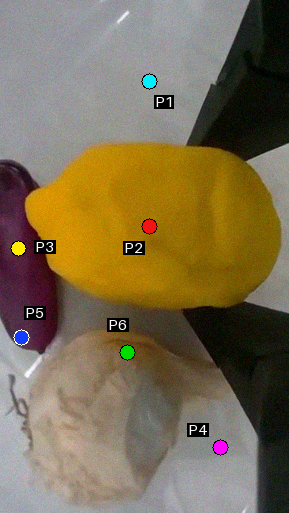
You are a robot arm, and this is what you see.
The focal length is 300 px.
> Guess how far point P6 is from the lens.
Roughly 0.076 m from the viewpoint.
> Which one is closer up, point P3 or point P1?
Point P3 is closer to the camera.
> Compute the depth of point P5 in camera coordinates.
Roughly 0.080 m.
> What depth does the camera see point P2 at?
Looks like 0.067 m.
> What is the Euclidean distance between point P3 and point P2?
It comes to 0.037 m.
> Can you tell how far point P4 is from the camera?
Its depth is about 0.094 m.
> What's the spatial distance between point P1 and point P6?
Straight line: 0.099 m.
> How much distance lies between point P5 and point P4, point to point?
0.072 m or so.
